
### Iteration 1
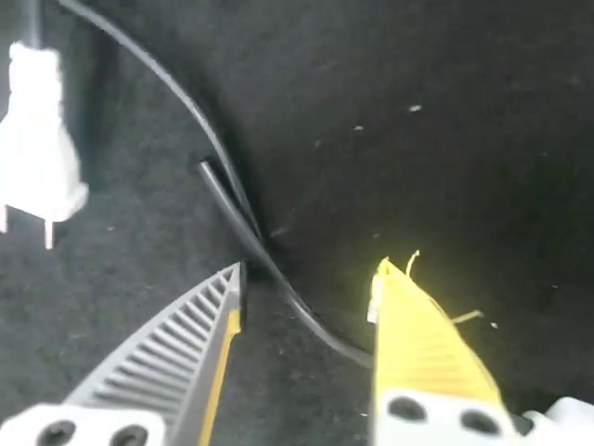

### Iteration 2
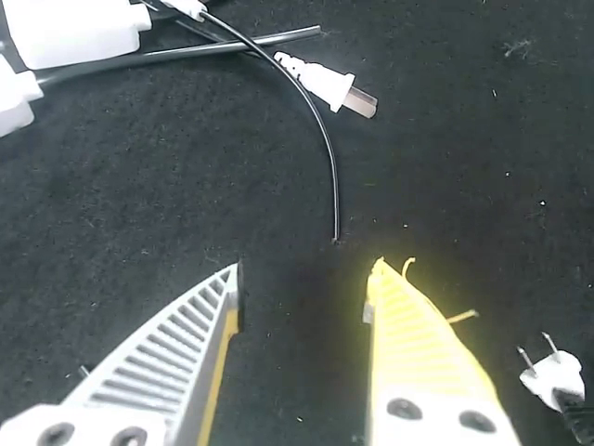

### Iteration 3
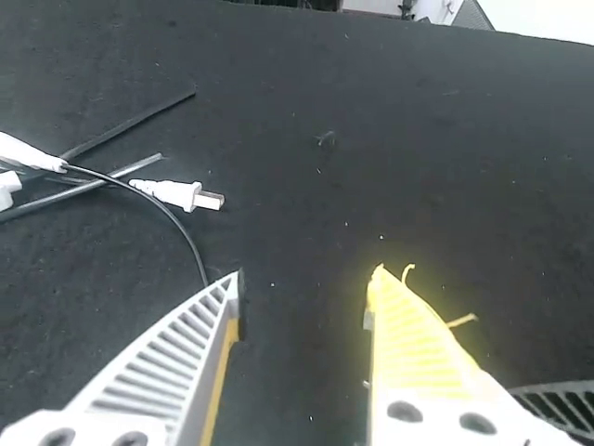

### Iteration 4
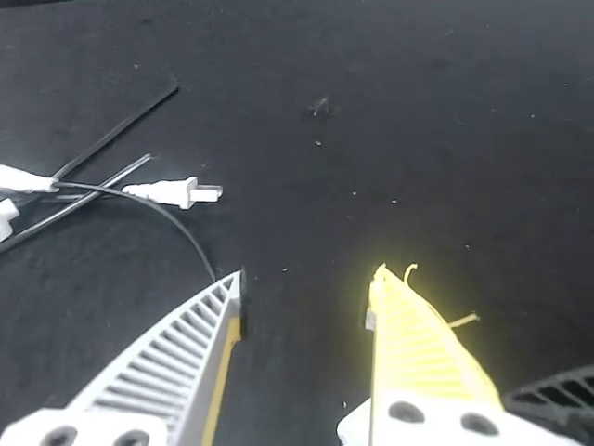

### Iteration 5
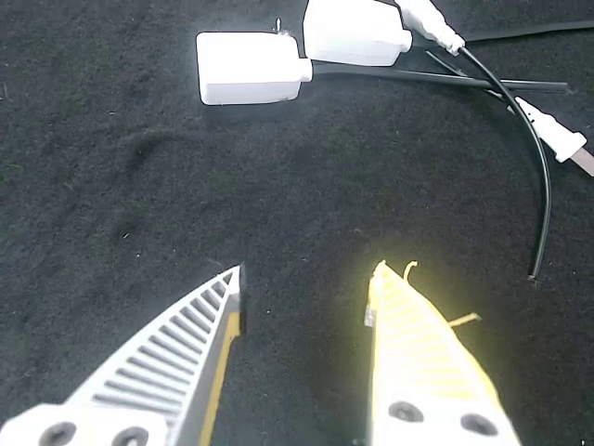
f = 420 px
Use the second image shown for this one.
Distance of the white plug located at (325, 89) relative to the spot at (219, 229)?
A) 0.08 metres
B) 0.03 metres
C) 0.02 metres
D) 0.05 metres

A) 0.08 metres

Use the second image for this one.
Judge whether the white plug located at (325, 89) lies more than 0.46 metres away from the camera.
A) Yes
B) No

B) No

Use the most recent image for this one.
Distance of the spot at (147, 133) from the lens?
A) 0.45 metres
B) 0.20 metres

B) 0.20 metres

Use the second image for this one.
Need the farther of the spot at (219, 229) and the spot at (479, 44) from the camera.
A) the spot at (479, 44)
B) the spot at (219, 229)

A) the spot at (479, 44)

